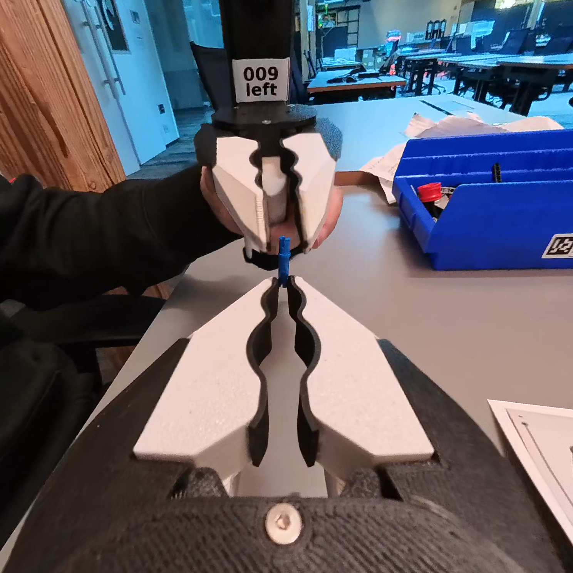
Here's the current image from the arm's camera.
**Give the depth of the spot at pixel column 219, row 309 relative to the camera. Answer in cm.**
33.9 cm

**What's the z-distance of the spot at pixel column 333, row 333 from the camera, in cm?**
9.6 cm

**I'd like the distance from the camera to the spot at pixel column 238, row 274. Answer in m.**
0.397 m

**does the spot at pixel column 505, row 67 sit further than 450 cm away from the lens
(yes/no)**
no

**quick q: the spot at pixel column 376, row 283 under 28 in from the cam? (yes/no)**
yes

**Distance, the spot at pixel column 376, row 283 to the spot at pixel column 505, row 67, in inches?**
160.2 in

